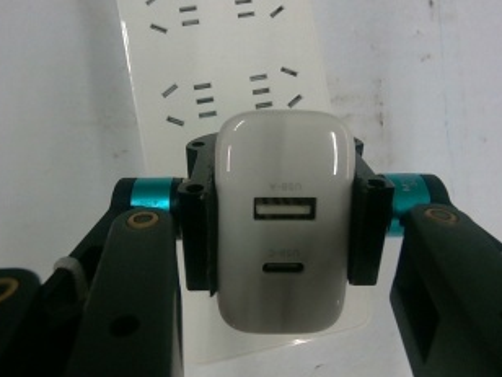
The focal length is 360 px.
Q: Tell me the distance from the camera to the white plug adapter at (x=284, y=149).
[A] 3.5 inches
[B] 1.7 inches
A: [A]
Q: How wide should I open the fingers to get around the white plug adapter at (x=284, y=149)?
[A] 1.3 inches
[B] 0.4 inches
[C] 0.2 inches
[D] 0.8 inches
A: [A]
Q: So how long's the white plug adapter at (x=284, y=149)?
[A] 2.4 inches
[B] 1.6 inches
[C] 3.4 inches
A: [A]
